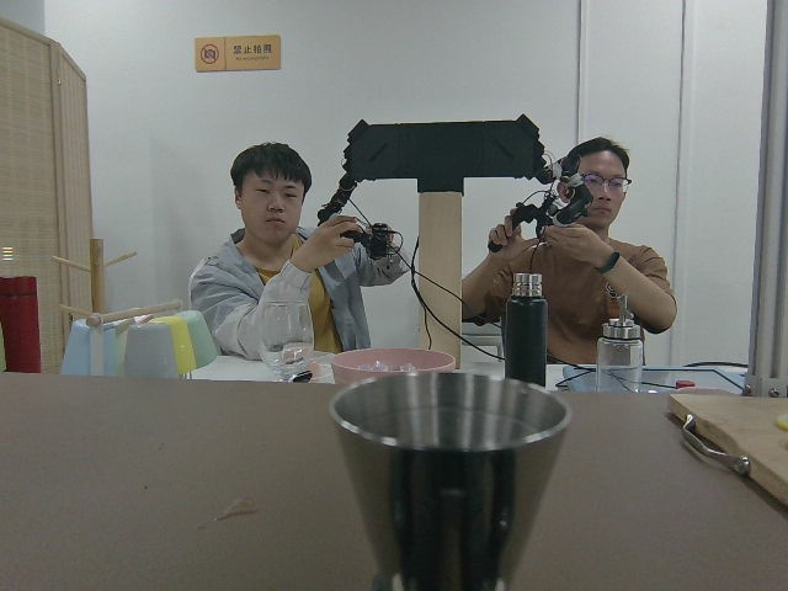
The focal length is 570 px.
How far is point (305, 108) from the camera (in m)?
2.506
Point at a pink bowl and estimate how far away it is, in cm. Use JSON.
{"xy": [367, 356], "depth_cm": 96.1}
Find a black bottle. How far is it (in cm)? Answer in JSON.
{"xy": [526, 307], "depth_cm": 96.8}
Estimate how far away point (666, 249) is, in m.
2.458
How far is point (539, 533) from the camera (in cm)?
33.6
